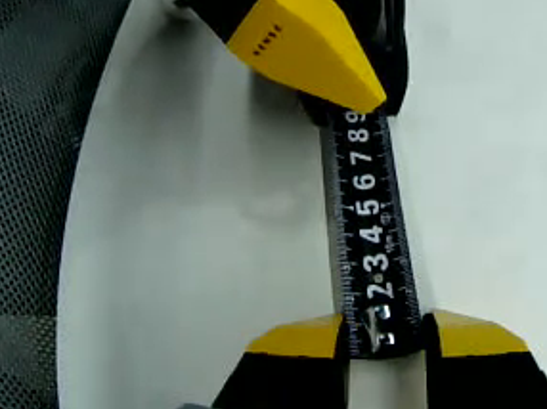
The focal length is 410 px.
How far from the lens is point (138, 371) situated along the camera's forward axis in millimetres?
148

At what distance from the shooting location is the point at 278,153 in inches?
6.55

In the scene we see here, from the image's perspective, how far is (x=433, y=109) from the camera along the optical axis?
154 millimetres

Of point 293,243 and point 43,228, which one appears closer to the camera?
point 293,243

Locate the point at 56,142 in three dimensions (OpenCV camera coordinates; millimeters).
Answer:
(-127, -28, 209)

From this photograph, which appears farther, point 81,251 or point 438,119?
point 81,251

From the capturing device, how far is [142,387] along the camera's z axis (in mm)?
145

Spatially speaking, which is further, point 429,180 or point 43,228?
point 43,228

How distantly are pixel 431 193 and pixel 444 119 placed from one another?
3.4 centimetres

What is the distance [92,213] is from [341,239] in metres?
0.120

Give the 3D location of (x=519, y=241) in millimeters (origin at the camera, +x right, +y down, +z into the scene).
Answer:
(86, 17, 126)

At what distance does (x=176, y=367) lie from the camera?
0.474ft

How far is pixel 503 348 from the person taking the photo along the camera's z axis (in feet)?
0.259

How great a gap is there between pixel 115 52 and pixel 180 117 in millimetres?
81

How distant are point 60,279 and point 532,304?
196 millimetres

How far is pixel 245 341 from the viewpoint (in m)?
0.141

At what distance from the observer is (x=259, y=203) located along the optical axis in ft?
0.525

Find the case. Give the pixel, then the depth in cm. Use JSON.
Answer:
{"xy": [360, 0], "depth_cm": 11.2}
